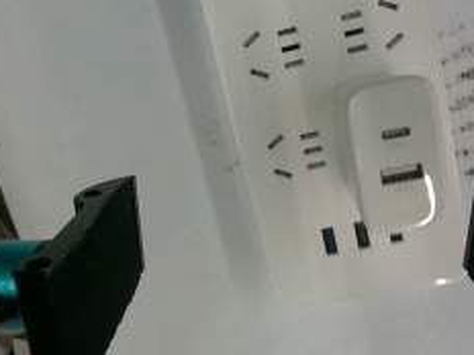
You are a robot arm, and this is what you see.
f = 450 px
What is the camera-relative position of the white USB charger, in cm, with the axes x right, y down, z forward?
5.2, -1.0, 17.3
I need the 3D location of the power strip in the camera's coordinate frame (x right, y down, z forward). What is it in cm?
2.3, -3.6, 17.8
